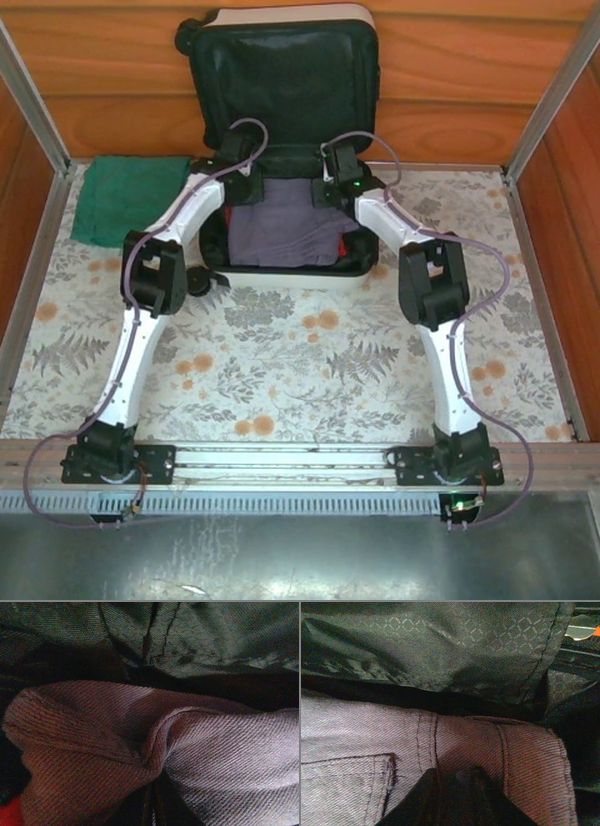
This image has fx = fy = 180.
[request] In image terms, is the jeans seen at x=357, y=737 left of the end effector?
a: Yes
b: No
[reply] a
